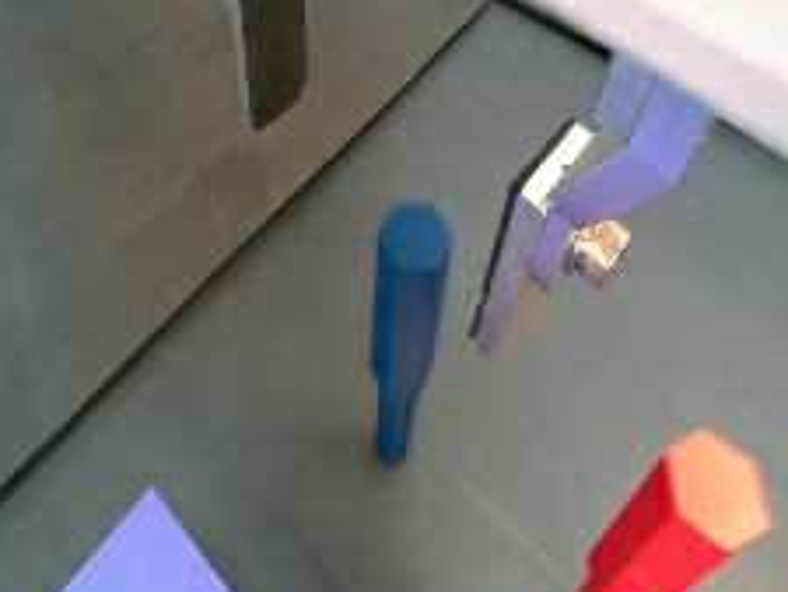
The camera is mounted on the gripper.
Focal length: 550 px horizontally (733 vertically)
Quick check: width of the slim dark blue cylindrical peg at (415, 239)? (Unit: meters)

0.019 meters

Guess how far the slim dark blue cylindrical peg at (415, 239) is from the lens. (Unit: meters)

0.161 meters

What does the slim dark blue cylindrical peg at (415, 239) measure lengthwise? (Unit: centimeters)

9.7 centimeters

